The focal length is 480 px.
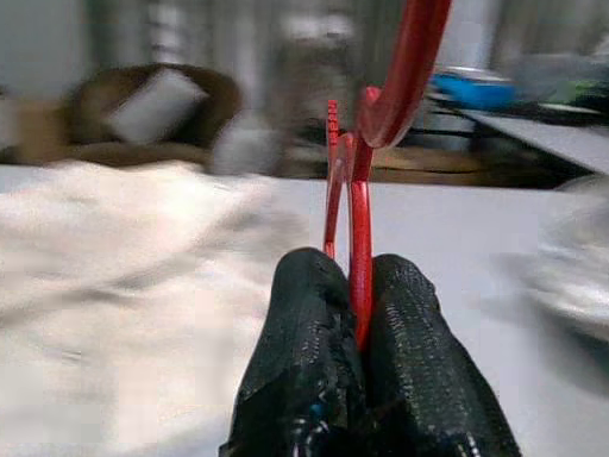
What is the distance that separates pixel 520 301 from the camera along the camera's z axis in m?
0.42

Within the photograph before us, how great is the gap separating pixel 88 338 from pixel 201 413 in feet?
0.33

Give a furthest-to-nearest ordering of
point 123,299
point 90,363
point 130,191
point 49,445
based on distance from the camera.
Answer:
point 130,191 > point 123,299 > point 90,363 > point 49,445

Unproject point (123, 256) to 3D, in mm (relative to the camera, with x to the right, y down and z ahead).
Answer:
(-153, 24, 407)

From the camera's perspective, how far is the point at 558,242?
41.0 cm

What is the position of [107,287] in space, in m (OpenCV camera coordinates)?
(-0.153, 0.046, 0.375)

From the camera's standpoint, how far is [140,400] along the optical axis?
0.28 m

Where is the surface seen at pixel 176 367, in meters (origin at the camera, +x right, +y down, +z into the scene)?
(-0.083, 0.090, 0.311)

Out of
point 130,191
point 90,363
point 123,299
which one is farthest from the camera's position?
point 130,191

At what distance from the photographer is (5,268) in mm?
355

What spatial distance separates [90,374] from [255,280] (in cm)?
16.5

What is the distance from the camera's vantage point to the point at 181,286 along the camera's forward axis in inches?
16.02

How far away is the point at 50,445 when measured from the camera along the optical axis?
0.24 metres

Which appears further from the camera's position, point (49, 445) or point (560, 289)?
point (560, 289)

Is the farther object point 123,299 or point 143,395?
point 123,299

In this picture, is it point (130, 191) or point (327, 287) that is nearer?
point (327, 287)

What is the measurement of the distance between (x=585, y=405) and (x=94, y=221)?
39.7cm

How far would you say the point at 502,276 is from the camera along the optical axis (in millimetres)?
468

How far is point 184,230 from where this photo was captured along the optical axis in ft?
1.57

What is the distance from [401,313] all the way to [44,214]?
39.9cm

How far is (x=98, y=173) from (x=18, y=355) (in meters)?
0.27

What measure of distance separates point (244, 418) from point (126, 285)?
35.4 cm

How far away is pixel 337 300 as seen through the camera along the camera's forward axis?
0.245ft
